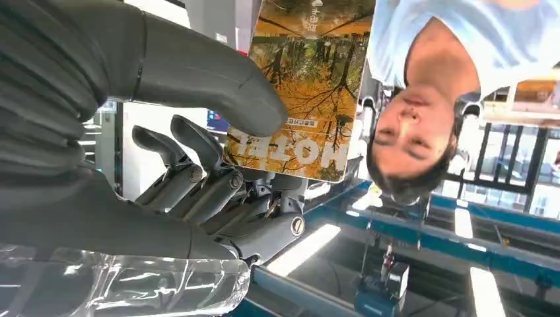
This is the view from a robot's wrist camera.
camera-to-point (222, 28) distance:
1.35 meters
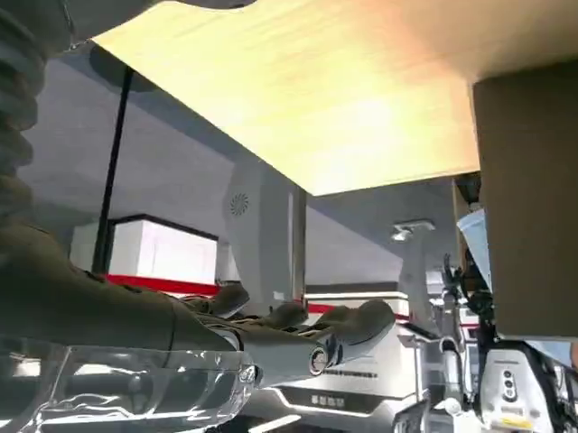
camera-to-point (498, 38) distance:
0.32 meters
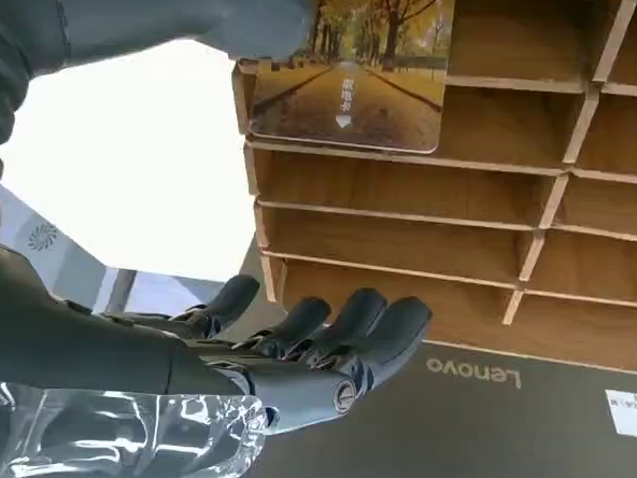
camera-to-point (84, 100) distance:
0.32 meters
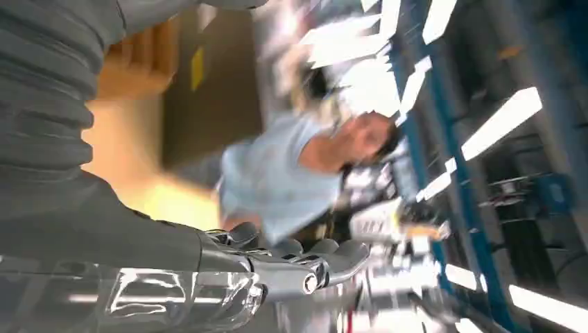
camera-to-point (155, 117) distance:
0.58 meters
